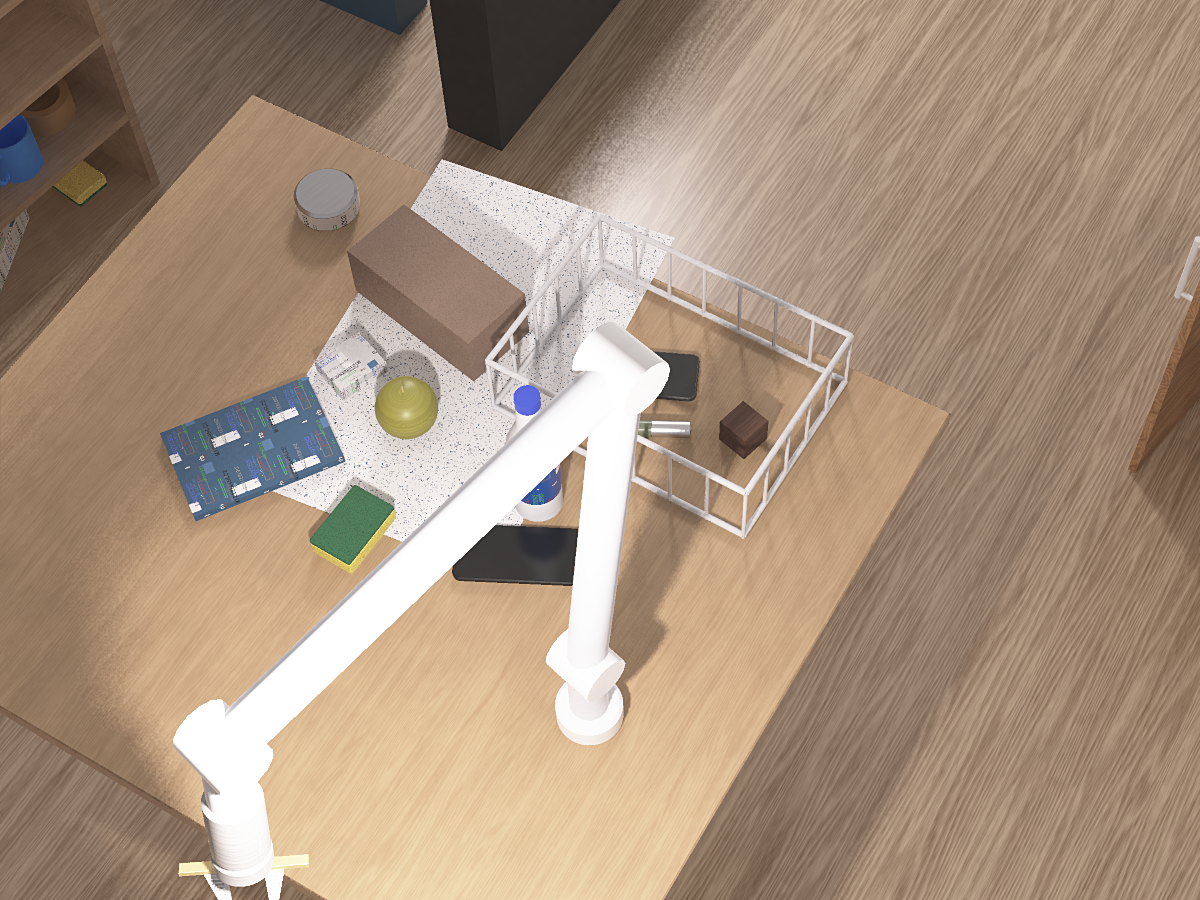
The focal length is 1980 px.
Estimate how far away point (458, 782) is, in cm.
221.9
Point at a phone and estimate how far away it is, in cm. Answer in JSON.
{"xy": [521, 556], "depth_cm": 235.8}
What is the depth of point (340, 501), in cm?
238.3
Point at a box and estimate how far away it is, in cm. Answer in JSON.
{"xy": [437, 290], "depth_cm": 247.2}
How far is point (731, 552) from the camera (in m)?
2.36
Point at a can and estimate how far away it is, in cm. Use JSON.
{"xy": [327, 199], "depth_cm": 261.8}
